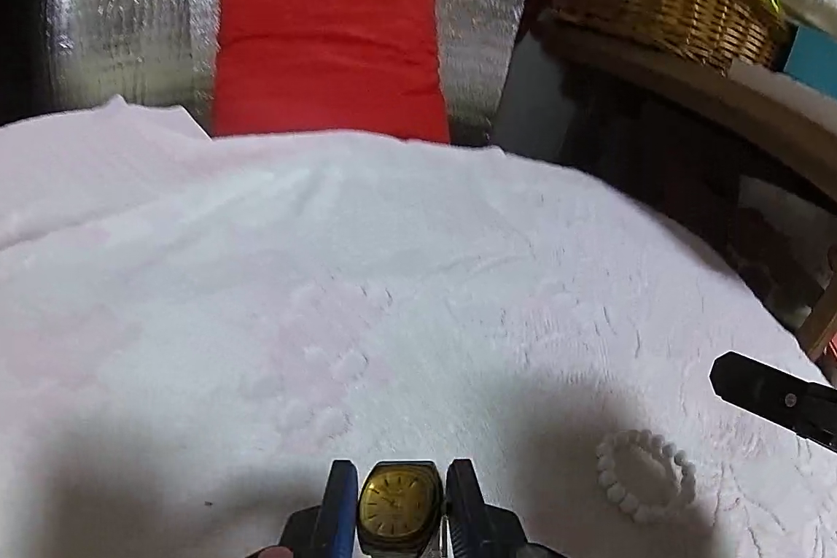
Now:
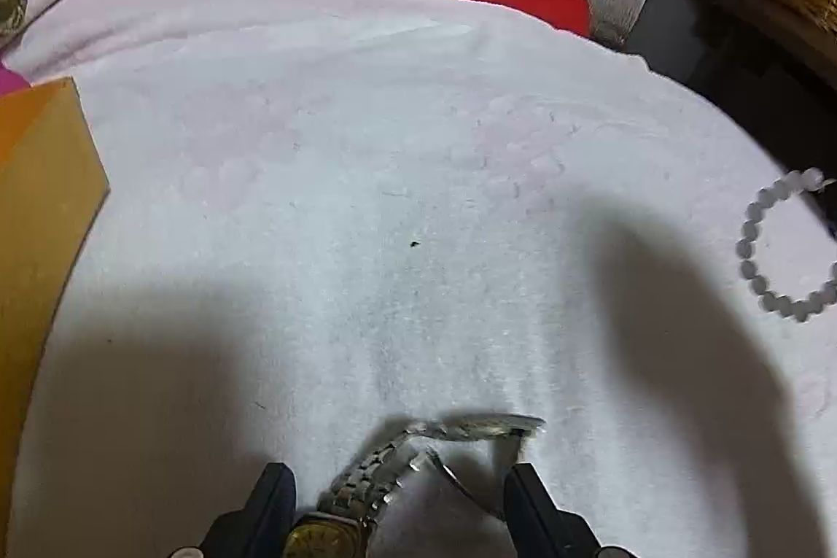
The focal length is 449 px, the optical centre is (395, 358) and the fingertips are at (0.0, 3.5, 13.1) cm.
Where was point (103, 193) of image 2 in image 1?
out of view
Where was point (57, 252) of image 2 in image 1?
out of view
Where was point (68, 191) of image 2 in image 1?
out of view
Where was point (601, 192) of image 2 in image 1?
[410, 379]
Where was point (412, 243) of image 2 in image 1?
[204, 503]
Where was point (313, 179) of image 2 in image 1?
[117, 441]
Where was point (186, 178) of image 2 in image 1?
[18, 451]
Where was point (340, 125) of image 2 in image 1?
[143, 364]
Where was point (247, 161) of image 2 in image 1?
[64, 425]
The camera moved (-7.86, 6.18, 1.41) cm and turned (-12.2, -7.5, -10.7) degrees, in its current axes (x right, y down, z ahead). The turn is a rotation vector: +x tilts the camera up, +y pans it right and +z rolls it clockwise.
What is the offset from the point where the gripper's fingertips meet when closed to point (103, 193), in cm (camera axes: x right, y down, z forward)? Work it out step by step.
Match in image 1: out of view, so can't triangulate
Estimated depth ≈ 16.9 cm
Right of the camera ≈ -13.9 cm
Down from the camera ≈ -7.8 cm
Offset = (right, down, depth) - fingertips = (-13.9, -7.8, 16.9) - (0.0, 3.5, 13.1) = (-13.9, -11.3, 3.8) cm
Between the fingers? no
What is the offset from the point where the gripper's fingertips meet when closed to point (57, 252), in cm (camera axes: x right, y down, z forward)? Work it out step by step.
Match in image 1: out of view, so can't triangulate
Estimated depth ≈ 13.6 cm
Right of the camera ≈ -13.3 cm
Down from the camera ≈ -4.2 cm
Offset = (right, down, depth) - fingertips = (-13.3, -4.2, 13.6) - (0.0, 3.5, 13.1) = (-13.3, -7.7, 0.5) cm
Between the fingers? no
